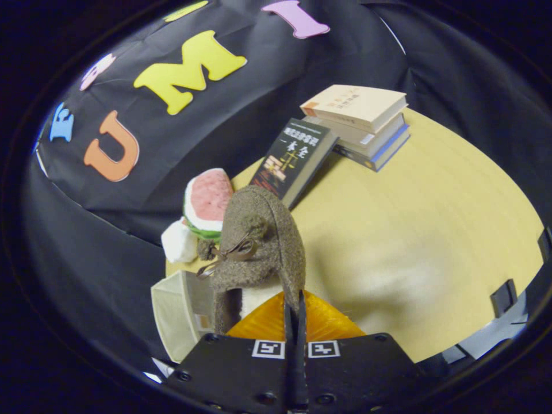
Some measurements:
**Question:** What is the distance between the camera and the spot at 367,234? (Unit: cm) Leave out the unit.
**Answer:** 31.4

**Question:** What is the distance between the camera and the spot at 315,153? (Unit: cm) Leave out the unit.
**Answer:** 37.7

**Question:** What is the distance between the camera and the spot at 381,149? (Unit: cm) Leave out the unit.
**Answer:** 33.8

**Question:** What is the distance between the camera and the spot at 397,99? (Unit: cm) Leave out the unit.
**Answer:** 27.4

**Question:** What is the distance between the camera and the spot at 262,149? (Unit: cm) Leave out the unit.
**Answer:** 72.5

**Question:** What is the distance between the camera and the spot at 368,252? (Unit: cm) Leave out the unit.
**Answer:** 29.4

